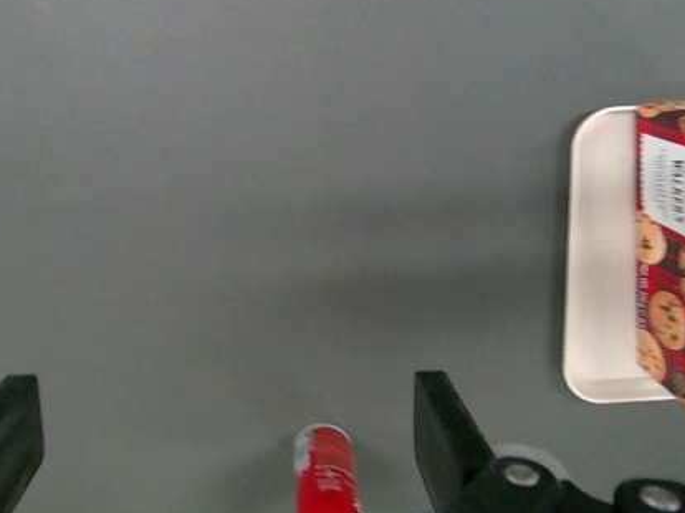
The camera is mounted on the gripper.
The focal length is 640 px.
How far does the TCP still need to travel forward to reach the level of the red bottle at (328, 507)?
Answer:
26.1 cm.
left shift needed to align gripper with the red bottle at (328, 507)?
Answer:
No.
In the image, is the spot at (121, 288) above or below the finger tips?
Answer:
Above.
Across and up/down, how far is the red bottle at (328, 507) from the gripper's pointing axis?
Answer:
5.6 cm to the right and 23.8 cm down.
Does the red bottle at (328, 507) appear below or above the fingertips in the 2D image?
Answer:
Below.
